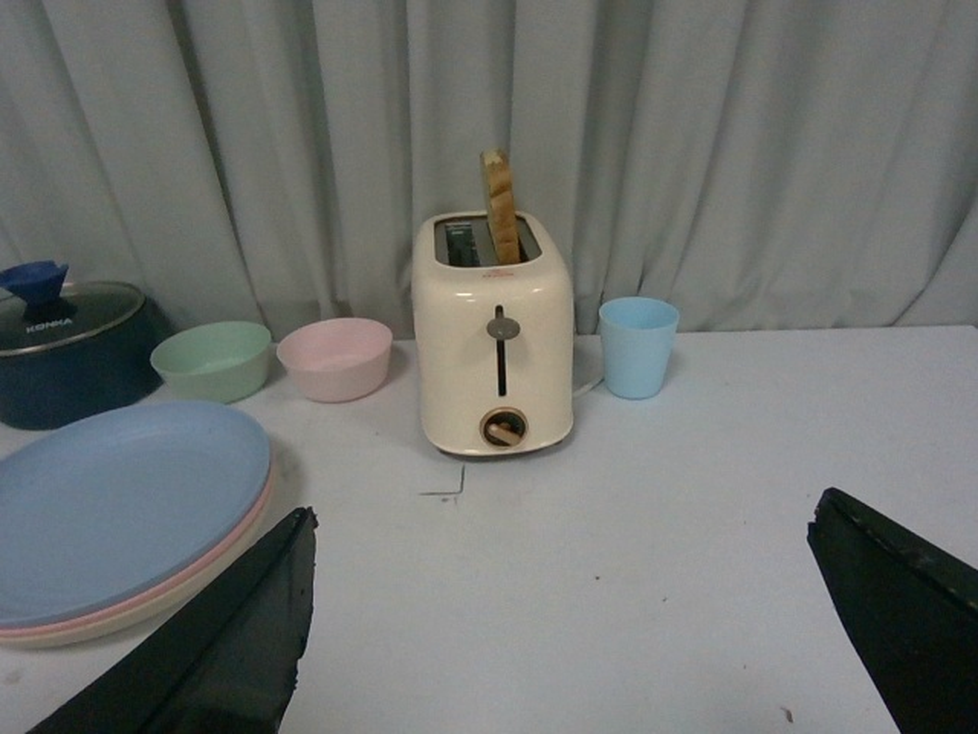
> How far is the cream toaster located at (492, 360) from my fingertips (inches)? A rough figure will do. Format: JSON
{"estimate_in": 15}
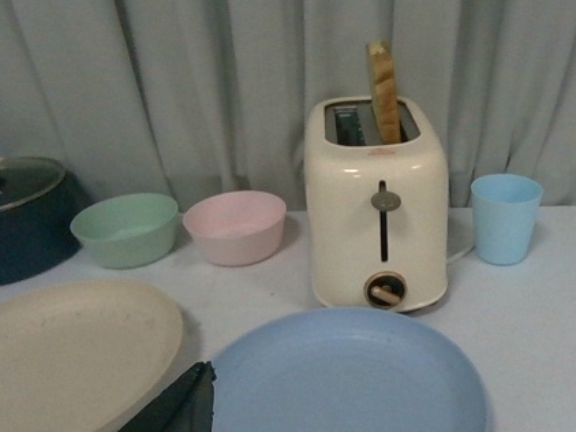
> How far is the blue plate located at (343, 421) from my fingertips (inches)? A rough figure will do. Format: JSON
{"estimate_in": 13}
